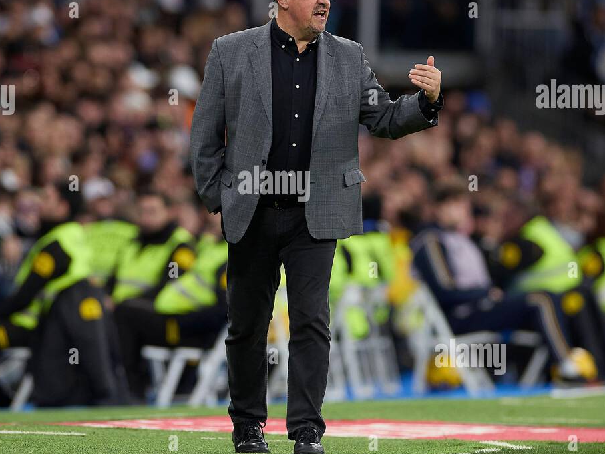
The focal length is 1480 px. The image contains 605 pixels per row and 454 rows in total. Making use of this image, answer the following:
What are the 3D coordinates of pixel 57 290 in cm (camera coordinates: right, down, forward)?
(-220, 57, 1327)

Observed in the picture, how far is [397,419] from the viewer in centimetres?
1144

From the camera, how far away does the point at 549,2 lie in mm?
24240

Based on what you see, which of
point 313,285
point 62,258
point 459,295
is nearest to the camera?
point 313,285

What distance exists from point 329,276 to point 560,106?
54.1 feet

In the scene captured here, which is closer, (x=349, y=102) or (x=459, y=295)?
(x=349, y=102)

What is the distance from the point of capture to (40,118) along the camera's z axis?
17.4m

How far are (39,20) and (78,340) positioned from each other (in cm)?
732

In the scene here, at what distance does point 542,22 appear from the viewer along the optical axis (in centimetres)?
2418

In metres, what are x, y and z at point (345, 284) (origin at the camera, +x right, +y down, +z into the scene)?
(0.44, 0.59, 15.19)

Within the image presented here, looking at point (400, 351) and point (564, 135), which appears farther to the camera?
point (564, 135)

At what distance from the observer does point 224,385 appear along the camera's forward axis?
14.3m

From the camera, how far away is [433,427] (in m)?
10.5

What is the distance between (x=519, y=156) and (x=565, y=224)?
397 cm

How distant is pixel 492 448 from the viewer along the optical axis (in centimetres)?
842

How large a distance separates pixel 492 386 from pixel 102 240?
15.1 feet

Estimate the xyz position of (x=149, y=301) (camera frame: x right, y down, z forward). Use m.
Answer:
(-1.47, 0.72, 14.22)

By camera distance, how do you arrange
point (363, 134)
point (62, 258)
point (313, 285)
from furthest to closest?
point (363, 134)
point (62, 258)
point (313, 285)

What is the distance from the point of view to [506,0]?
78.4ft

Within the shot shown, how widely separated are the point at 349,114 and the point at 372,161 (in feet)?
36.8

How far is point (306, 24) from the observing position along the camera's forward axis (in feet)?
25.5

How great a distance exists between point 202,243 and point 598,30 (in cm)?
1149

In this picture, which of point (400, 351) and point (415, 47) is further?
point (415, 47)
